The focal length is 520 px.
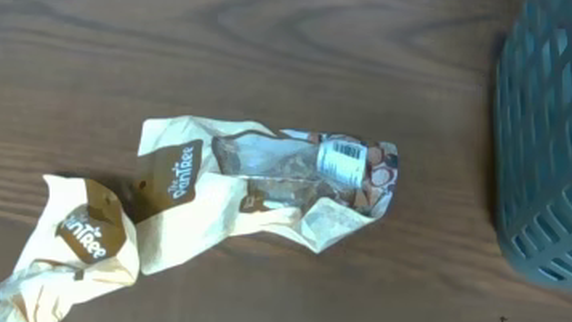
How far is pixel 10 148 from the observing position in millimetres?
461

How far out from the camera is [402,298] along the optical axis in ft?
1.38

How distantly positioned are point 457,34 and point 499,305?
266mm

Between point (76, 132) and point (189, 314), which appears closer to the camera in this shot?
point (189, 314)

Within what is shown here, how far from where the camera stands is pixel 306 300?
16.30 inches

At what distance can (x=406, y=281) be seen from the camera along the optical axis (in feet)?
1.40

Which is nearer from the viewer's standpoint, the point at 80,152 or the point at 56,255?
the point at 56,255

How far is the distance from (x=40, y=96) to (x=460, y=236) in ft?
1.33

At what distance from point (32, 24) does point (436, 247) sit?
454 mm

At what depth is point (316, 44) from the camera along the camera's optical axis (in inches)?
20.88

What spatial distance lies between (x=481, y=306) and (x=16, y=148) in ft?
1.39

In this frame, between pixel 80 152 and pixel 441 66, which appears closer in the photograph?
pixel 80 152

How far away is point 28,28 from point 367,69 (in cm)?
35.3

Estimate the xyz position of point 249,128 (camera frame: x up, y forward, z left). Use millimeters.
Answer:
(29, 475, 35)

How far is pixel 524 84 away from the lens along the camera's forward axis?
397 millimetres

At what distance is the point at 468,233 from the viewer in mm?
448

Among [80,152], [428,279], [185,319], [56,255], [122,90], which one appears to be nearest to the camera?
[56,255]

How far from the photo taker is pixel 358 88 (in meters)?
0.51

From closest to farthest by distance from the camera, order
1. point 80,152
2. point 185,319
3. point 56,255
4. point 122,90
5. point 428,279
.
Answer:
point 56,255 → point 185,319 → point 428,279 → point 80,152 → point 122,90

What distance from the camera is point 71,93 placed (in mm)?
491

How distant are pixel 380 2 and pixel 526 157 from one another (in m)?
0.25

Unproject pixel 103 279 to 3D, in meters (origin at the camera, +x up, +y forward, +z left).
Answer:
(-0.084, 0.352, 0.129)

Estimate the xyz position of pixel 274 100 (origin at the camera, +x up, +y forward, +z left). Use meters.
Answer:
(0.057, 0.499, 0.012)
